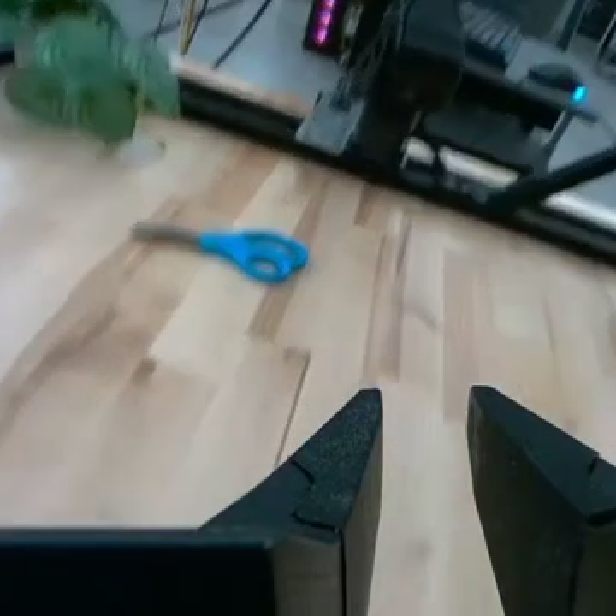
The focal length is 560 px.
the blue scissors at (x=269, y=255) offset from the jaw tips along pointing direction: 29.9 centimeters
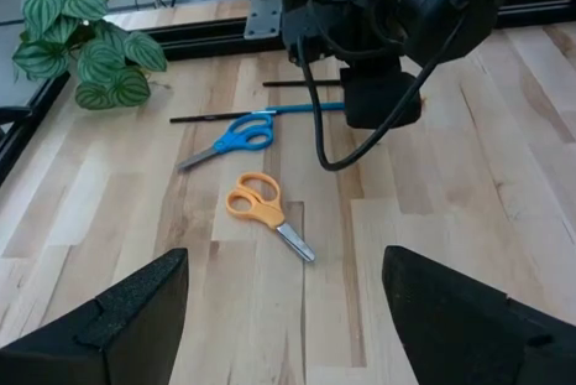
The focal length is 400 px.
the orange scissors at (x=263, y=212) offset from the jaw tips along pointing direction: 25.4 centimeters
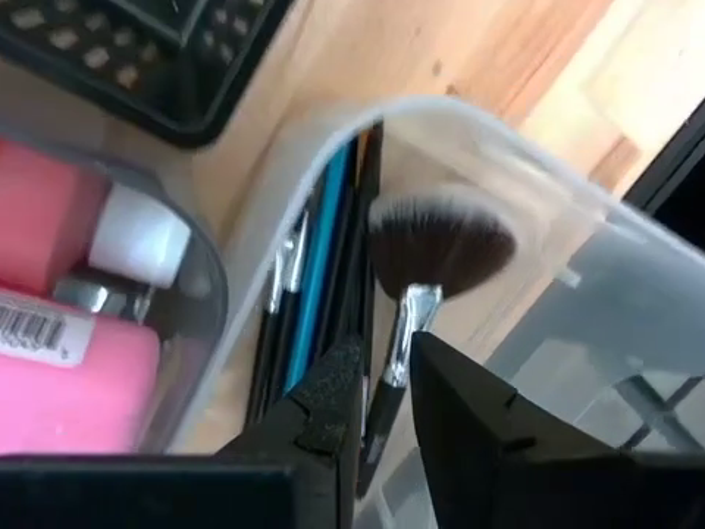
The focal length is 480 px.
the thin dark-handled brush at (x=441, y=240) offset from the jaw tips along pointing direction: 6.5 centimeters
